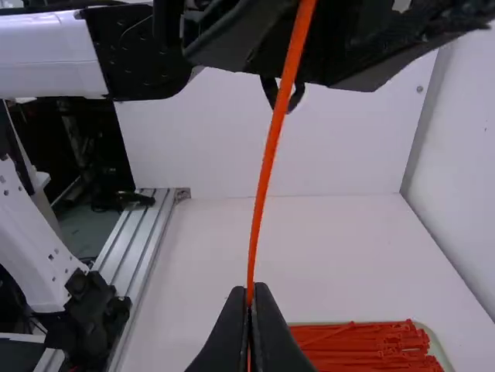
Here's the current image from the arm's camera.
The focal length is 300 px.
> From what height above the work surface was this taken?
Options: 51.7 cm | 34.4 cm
51.7 cm
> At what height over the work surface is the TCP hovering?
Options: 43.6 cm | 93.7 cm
43.6 cm
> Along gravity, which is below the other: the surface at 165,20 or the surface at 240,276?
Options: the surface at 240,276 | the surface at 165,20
the surface at 240,276
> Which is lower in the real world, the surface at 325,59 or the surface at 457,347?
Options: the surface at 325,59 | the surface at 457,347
the surface at 457,347
